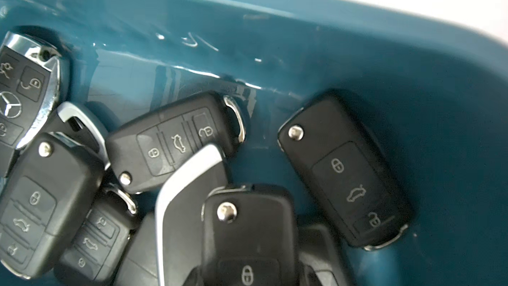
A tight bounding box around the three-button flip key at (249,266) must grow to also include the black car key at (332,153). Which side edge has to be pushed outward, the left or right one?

right

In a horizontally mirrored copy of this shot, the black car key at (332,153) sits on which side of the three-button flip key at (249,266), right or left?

left

